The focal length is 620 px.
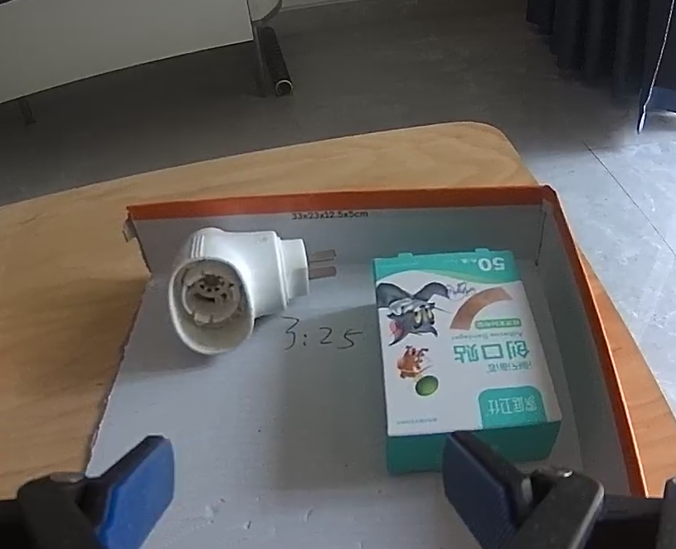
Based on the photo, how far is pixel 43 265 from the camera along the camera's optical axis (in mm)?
373

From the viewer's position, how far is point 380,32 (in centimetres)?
153.4

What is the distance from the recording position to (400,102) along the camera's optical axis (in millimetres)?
1255

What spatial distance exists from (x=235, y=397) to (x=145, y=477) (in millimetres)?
171

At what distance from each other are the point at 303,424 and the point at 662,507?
0.200 meters

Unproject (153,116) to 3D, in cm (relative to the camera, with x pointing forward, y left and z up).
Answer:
(132.6, 41.3, 36.0)

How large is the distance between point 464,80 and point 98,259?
1.116m

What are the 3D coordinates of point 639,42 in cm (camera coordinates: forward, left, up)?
(106.9, -60.3, 46.5)

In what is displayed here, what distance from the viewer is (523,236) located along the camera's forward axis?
0.304 meters

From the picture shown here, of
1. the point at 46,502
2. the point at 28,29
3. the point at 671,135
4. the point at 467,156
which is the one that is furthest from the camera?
the point at 671,135

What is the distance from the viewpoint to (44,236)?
395 mm

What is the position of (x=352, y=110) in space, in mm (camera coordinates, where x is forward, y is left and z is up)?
(1246, -32, 337)

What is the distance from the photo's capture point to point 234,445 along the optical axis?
0.261m

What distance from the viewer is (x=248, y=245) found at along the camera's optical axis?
278mm

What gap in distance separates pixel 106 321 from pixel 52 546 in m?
0.278

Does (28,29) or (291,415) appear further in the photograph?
(28,29)

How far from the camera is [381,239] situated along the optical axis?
1.030 feet

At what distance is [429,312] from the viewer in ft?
0.868

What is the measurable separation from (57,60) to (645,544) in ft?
4.060

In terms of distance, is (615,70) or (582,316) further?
(615,70)

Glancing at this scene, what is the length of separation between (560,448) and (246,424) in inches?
5.41

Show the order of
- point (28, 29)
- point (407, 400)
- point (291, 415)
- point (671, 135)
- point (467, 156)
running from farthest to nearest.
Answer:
1. point (671, 135)
2. point (28, 29)
3. point (467, 156)
4. point (291, 415)
5. point (407, 400)
